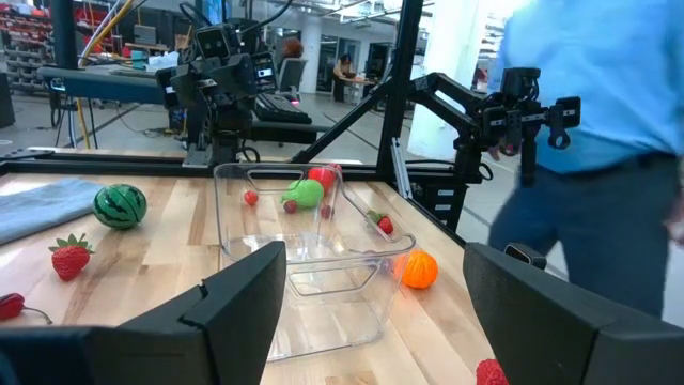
From where this photo was taken, how far away is point x=169, y=162?
556 mm

Which of these is closer to the viewer: point x=233, y=26 or point x=113, y=273?
point x=113, y=273

how far between point x=169, y=162 and point x=512, y=329
580 mm

what depth is point x=45, y=276 at
298 mm

What is the distance between the camera and point x=32, y=234?
347 mm

